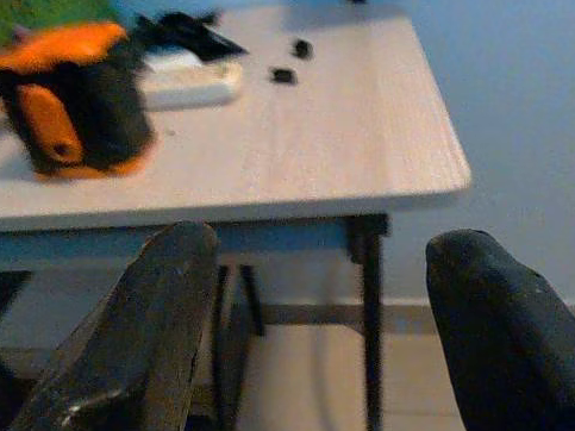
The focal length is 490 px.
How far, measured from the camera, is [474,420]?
81 millimetres

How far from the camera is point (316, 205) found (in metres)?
0.298

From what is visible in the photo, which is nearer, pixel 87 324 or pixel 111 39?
pixel 87 324

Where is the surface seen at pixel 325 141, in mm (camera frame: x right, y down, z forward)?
(27, -53, 347)

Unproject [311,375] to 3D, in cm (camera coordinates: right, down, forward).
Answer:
(4.7, 31.9, 97.2)

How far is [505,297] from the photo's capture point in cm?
7.3

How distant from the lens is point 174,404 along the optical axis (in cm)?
7.1

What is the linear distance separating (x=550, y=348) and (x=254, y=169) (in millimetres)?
273

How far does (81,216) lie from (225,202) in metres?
0.094

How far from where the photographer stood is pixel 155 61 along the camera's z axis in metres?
0.468

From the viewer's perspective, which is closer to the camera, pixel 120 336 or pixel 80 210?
pixel 120 336

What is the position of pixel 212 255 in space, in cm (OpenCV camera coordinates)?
(-1.5, 0.8, 9.6)

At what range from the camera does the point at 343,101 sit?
15.52 inches

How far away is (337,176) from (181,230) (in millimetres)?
226

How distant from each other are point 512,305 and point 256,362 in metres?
0.987

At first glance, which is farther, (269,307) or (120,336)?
(269,307)

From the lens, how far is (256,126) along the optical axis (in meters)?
0.373

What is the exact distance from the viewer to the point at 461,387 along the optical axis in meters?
0.087

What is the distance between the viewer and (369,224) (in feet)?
1.083

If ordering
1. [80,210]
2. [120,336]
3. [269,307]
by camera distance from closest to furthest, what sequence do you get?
[120,336]
[80,210]
[269,307]

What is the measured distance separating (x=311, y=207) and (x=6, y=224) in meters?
0.203

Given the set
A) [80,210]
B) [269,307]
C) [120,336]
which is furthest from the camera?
[269,307]
